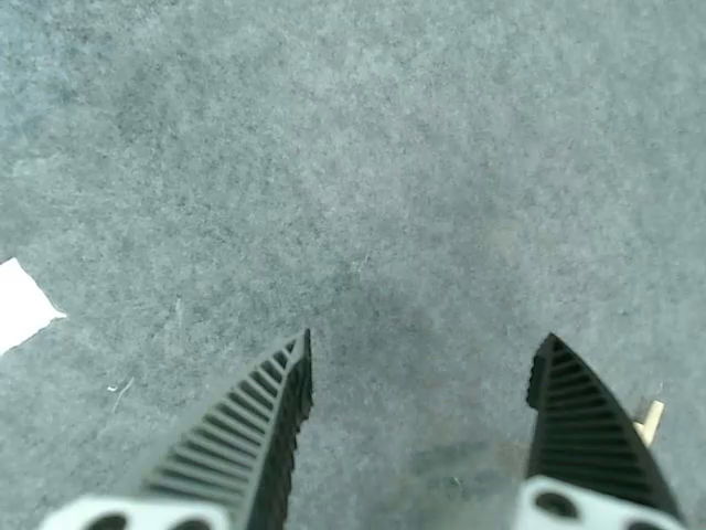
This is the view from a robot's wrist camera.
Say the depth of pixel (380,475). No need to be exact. 0.19 m.
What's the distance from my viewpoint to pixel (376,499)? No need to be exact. 0.19 m.
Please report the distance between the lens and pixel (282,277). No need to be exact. 0.18 m.
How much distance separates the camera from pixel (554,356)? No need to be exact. 0.11 m.
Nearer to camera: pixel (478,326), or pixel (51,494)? Pixel (51,494).
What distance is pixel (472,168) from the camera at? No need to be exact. 0.19 m.
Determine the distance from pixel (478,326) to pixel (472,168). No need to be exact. 0.06 m.
